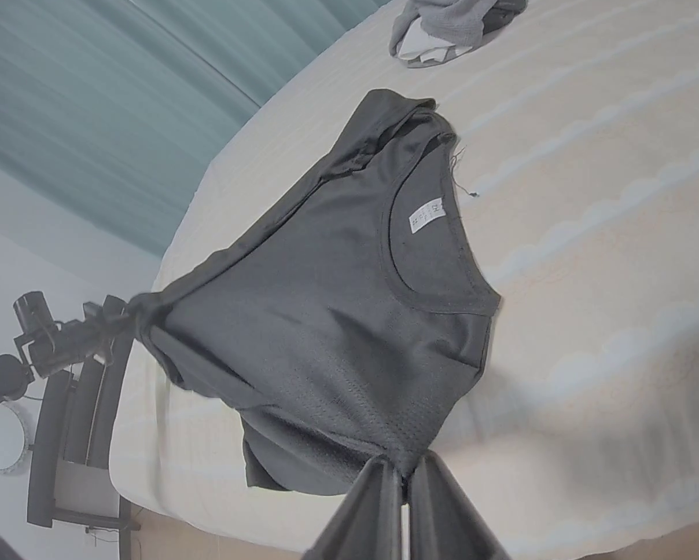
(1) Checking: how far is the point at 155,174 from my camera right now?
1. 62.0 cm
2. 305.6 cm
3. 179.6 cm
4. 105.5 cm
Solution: 3. 179.6 cm
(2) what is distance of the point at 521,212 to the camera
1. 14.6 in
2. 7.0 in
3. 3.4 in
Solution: 2. 7.0 in
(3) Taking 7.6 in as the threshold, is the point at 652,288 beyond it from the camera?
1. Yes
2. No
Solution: 2. No
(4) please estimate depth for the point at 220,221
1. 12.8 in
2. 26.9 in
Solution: 2. 26.9 in
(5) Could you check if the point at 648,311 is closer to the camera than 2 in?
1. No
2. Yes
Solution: 1. No
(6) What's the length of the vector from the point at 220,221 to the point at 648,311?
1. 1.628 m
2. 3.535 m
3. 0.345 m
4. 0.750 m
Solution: 4. 0.750 m
